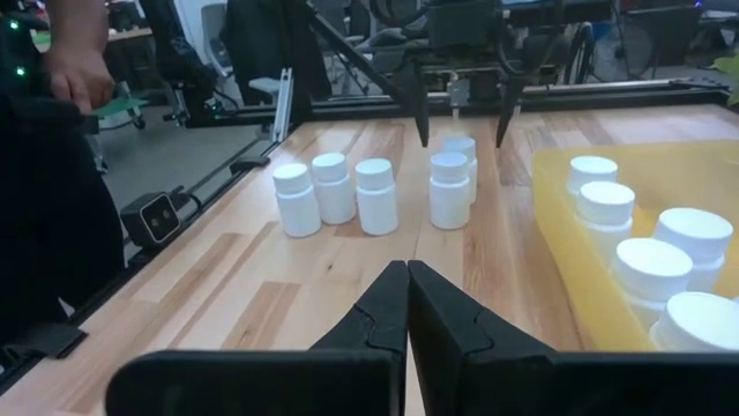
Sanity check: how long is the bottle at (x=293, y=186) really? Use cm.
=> Estimated 7.7 centimeters.
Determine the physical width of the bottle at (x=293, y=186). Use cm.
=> Around 3.7 centimeters across.
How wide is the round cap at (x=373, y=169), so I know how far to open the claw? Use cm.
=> I'd say 3.3 centimeters.
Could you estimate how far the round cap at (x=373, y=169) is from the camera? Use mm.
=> I'd estimate 359 millimeters.
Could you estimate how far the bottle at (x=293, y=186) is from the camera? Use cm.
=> Roughly 37.1 centimeters.
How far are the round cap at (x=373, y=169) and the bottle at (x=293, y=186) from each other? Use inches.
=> It comes to 3.2 inches.
